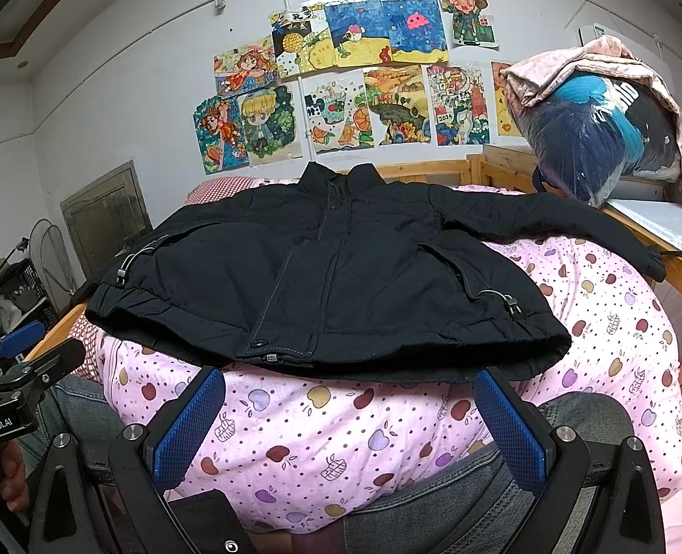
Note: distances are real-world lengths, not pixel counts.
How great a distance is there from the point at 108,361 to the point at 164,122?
1.446m

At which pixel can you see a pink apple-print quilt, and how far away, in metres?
[321, 431], 0.214 metres

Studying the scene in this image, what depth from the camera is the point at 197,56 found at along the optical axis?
100.4 cm

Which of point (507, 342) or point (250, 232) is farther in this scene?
point (250, 232)

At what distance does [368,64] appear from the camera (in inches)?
39.88

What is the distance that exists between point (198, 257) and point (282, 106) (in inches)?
44.52

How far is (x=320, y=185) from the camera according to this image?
28.67 inches

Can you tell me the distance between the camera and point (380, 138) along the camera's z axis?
3.850 ft

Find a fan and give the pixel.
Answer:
(47, 253)

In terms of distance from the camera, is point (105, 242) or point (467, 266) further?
point (105, 242)

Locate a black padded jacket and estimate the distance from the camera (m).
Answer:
(345, 268), 0.307 m

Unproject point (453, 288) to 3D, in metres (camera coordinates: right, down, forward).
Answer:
(0.114, 0.011, 0.285)

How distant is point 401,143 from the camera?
117.7 centimetres

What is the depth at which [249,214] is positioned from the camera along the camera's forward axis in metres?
0.581

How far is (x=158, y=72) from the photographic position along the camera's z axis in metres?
1.031

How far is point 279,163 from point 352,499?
4.264ft

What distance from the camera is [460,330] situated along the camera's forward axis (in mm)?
217

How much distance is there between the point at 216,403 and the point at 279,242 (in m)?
0.272

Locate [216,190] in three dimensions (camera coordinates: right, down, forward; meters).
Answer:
(-0.339, -0.238, 0.734)

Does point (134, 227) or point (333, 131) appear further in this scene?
point (134, 227)
